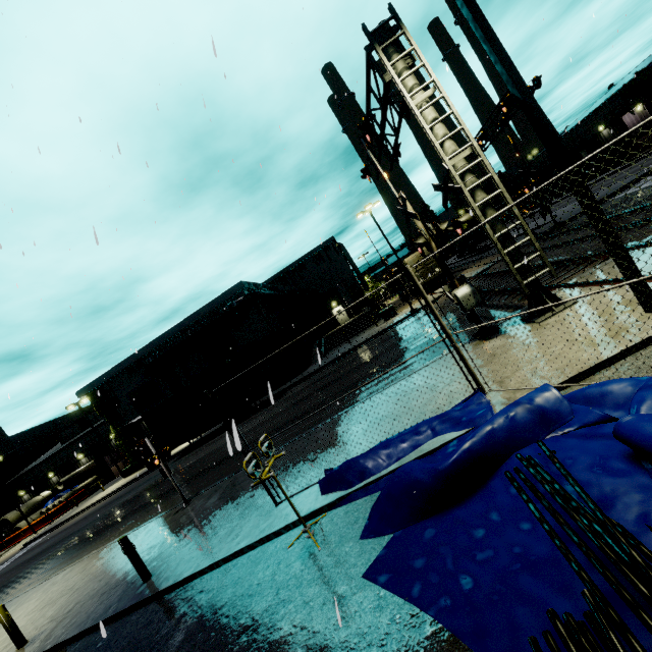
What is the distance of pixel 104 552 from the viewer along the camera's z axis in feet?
40.5

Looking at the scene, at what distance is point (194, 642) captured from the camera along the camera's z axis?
199 inches

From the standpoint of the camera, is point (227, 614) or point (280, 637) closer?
point (280, 637)

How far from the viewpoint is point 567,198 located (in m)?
46.8

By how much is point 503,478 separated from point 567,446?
2.93ft

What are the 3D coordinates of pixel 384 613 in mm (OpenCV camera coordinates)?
(661, 3247, 3678)

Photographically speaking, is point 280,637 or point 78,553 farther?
point 78,553

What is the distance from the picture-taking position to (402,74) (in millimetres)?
8680

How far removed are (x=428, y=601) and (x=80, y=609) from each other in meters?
10.1

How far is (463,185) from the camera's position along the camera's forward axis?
843cm

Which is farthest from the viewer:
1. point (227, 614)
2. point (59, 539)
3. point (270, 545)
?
point (59, 539)

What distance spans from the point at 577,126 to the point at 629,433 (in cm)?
6028

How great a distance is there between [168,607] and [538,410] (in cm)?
775

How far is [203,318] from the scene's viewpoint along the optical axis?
33281mm

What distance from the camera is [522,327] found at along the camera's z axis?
9023mm

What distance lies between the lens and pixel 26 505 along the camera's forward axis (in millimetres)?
43125

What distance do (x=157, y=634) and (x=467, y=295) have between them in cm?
1042

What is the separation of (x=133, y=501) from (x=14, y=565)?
549 inches

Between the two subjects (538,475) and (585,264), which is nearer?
(538,475)

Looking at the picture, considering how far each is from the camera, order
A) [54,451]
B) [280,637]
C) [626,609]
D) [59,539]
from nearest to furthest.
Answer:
[626,609] < [280,637] < [59,539] < [54,451]

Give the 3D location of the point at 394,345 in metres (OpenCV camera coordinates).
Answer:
(3.96, 1.14, 18.75)

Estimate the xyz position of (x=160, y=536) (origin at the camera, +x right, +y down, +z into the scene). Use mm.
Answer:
(-5229, 6645, 10297)

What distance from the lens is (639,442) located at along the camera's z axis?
327 centimetres
